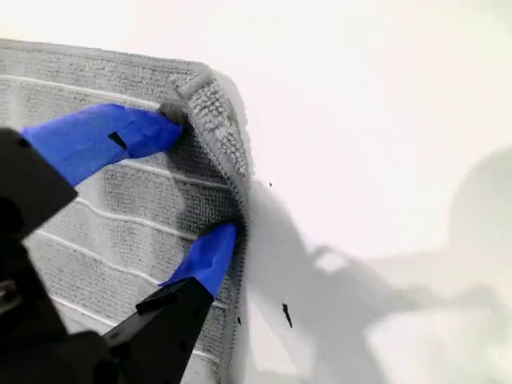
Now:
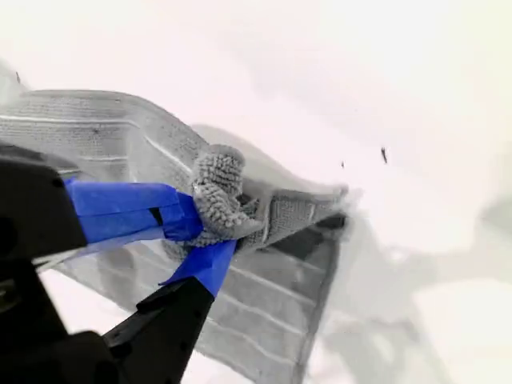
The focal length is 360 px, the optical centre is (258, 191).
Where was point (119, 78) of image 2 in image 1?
out of view
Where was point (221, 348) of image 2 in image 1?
out of view
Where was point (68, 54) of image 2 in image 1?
out of view
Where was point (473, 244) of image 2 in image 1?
out of view
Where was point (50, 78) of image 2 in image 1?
out of view
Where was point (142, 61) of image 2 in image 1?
out of view
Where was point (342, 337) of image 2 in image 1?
out of view
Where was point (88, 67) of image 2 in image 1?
out of view
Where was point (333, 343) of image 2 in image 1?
out of view
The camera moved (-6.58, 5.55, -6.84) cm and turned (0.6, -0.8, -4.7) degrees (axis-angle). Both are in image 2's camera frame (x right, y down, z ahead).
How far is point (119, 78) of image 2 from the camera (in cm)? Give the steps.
Match in image 1: out of view, so can't triangulate
Depth by eye ≈ 28.4 cm
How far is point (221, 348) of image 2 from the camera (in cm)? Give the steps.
Match in image 1: out of view, so can't triangulate
Depth by eye ≈ 28.2 cm
